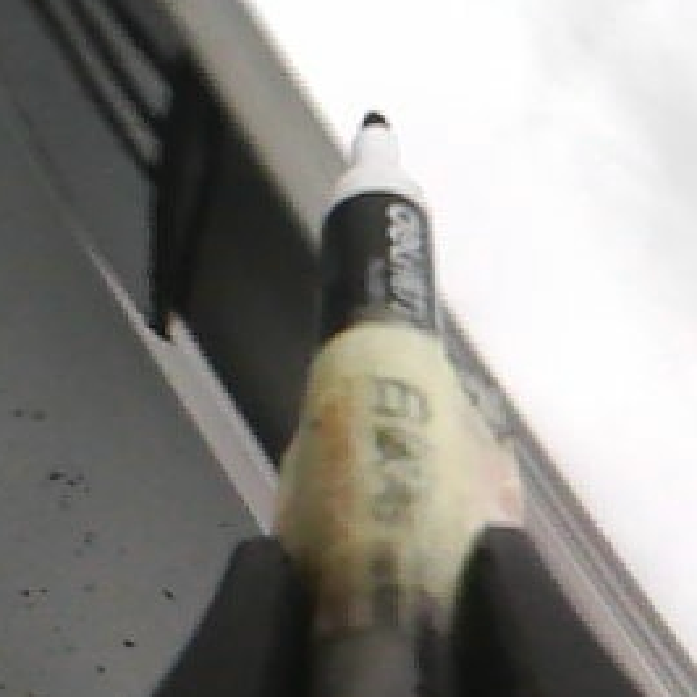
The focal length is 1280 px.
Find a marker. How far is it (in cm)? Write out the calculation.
Position in the image: (378, 493)
Opposite edges: (280, 523), (476, 534)
Apparent size = √((476 - 280)² + (534 - 523)²) = 196 px
True size ≈ 1.8 cm
Depth = focal length · true size / apparent size = 1280 · 1.8 / 196 = 11.8 cm
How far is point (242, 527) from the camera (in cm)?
112.1
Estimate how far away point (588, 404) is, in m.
0.279
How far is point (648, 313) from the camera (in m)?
0.269
